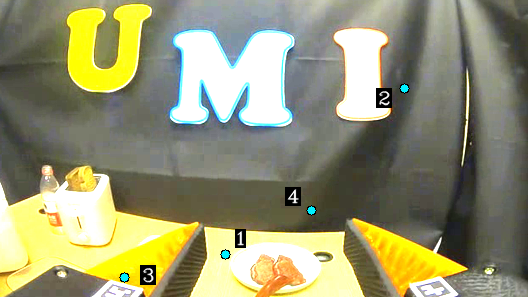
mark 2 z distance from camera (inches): 29
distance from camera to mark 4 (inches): 31
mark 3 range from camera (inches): 3
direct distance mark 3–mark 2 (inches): 33
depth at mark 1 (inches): 25
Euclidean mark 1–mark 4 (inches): 12
